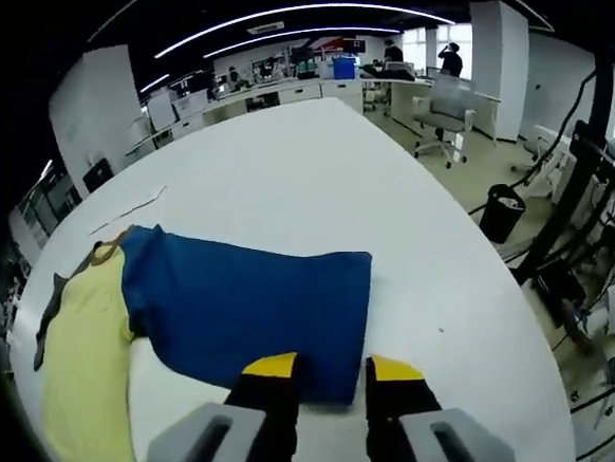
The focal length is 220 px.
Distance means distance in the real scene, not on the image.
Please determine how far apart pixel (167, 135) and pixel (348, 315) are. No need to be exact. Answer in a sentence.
My estimate is 3496 millimetres.
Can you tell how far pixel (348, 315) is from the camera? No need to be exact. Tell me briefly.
Depth: 139 millimetres.
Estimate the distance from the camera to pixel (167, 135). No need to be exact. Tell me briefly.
Roughly 2551 millimetres.
